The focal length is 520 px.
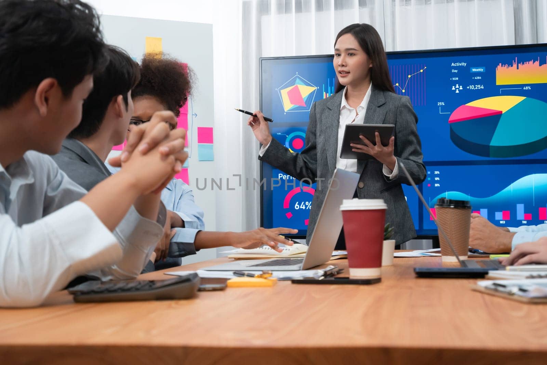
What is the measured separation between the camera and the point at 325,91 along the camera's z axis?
10.9 ft

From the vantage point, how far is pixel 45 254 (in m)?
0.61

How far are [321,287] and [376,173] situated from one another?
176 centimetres

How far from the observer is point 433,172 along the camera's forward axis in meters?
3.16

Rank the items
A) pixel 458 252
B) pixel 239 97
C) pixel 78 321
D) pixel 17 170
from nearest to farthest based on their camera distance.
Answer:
pixel 78 321 → pixel 17 170 → pixel 458 252 → pixel 239 97

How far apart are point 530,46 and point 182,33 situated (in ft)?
7.02

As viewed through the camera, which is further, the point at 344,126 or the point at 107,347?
the point at 344,126

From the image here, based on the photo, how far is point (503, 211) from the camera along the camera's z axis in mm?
3088

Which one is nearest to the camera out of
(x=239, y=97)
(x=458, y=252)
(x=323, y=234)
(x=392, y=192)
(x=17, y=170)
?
(x=17, y=170)

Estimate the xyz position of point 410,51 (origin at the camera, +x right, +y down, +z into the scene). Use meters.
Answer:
(0.85, -0.81, 3.20)

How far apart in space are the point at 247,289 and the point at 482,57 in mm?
2875

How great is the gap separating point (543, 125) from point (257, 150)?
182 cm

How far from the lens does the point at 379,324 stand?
48 centimetres

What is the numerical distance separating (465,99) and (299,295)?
110 inches

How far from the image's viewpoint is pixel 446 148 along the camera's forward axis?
10.4ft

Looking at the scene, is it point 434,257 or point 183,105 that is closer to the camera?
point 434,257

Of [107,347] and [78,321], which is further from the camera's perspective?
[78,321]

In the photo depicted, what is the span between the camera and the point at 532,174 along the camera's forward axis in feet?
10.2

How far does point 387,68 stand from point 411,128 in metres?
0.37

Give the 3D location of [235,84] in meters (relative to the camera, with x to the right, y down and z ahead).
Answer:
(-0.27, -0.71, 3.76)

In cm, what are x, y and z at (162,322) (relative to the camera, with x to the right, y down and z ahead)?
(-11, 14, 51)

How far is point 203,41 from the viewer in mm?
3328

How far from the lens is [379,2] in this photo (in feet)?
11.7
